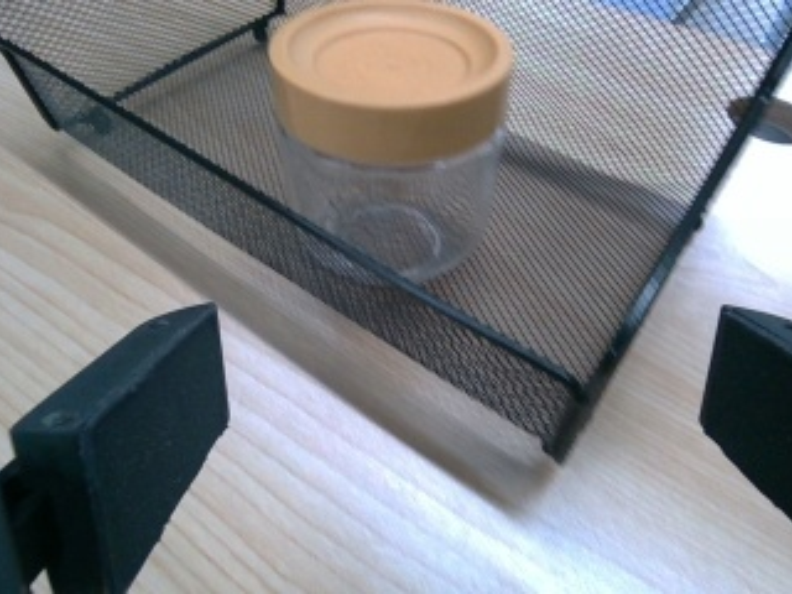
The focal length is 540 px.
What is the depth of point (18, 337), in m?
0.22
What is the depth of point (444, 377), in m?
0.19
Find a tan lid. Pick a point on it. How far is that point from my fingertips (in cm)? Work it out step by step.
Where the fingertips would meet: pixel (457, 327), depth ≈ 11.2 cm
Tan lid: pixel (392, 68), depth ≈ 17.0 cm
Ahead = object depth - fingertip depth = 17.0 - 11.2 = 5.8 cm
Right of the fingertips ≈ -1.6 cm
Down from the fingertips ≈ -7.9 cm
Total distance = √(ahead² + right² + down²) = √(5.8² + (-1.6)² + (-7.9)²) = 9.9 cm
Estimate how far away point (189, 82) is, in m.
0.33
